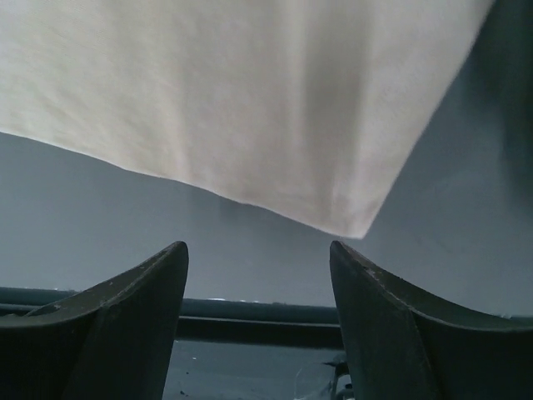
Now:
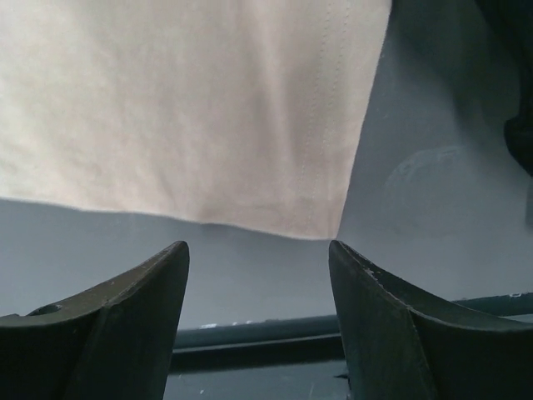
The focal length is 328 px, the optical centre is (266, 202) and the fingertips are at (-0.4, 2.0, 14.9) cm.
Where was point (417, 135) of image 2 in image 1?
[463, 158]
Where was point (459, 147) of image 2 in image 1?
[497, 176]
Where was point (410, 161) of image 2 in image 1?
[450, 180]
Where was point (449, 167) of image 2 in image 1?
[483, 192]
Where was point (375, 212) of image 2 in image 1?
[404, 221]
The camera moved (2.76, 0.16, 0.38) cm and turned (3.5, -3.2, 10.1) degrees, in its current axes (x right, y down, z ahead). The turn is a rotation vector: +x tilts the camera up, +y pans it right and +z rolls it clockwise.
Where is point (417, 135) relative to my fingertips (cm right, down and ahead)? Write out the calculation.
In image 1: (463, 158)
Lens distortion: small
Without the rotation = (463, 158) rotated by (-3.5, 3.2, -10.1) degrees = (477, 141)
Parallax in x = 477 - 417 = 60 px
Pixels from centre = 477 - 266 = 211 px
Depth = (focal length × move right - pixels from centre × move ahead) / parallax = (328 × 2.76 - 211 × 0.38) / 60 = (905.28 - 80.18) / 60 = 825.1 / 60 = 13.8 cm
Right of the camera = (x - centre x) × depth / focal length = (417 - 266) × 13.8 / 328 = 6.4 cm
Down from the camera = (y - centre y) × depth / focal length = (135 - 202) × 13.8 / 328 = -2.8 cm
From the fingertips = (right, down, depth) - fingertips = (6.4, -2.8, 13.8) - (-0.4, 2.0, 14.9) = (6.8, -4.8, -1.1) cm
Would the fingertips close on that exact spot? no
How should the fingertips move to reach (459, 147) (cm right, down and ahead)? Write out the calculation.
In image 1: (497, 176)
Lens distortion: small
Without the rotation = (497, 176) rotated by (-3.5, 3.2, -10.1) degrees = (517, 152)
Parallax in x = 517 - 459 = 58 px
Pixels from centre = 517 - 266 = 251 px
Depth = (focal length × move right - pixels from centre × move ahead) / parallax = (328 × 2.76 - 251 × 0.38) / 58 = (905.28 - 95.38) / 58 = 809.9 / 58 = 14.0 cm
Right of the camera = (x - centre x) × depth / focal length = (459 - 266) × 14.0 / 328 = 8.2 cm
Down from the camera = (y - centre y) × depth / focal length = (147 - 202) × 14.0 / 328 = -2.3 cm
From the fingertips = (right, down, depth) - fingertips = (8.2, -2.3, 14.0) - (-0.4, 2.0, 14.9) = (8.6, -4.3, -0.9) cm
Would the fingertips close on that exact spot? no
